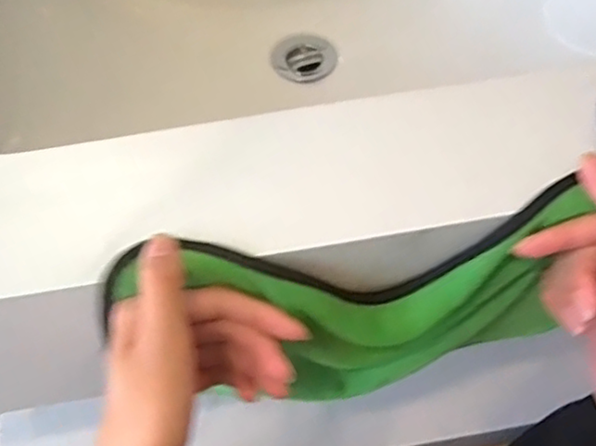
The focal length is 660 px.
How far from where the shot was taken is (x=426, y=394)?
749mm

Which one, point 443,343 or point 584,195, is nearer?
point 584,195

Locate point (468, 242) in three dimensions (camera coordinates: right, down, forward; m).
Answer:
(0.084, 0.010, 0.331)

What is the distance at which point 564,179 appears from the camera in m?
0.334

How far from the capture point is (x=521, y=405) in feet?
2.331

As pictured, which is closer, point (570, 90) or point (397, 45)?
point (570, 90)

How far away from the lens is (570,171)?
334mm

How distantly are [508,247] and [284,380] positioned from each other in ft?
0.418

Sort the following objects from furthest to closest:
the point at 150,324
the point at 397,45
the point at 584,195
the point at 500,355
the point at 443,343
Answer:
1. the point at 500,355
2. the point at 397,45
3. the point at 443,343
4. the point at 584,195
5. the point at 150,324

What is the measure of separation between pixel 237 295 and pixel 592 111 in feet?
0.691

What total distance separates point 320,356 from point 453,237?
112 mm

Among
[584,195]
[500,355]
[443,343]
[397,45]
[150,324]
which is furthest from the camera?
[500,355]

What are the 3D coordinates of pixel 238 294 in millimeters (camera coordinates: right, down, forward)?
(-29, 35, 321)

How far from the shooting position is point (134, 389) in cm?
28.9

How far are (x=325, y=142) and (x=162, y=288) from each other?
11.6 cm

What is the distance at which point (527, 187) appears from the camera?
1.100ft

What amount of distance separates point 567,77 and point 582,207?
87mm

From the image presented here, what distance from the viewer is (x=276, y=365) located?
31.7 centimetres

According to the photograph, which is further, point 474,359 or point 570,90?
point 474,359

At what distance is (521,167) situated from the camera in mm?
338

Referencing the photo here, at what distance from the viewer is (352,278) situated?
33.6cm

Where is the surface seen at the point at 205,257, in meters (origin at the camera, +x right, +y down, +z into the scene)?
(-0.045, 0.017, 0.319)

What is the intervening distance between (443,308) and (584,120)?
12.3 cm
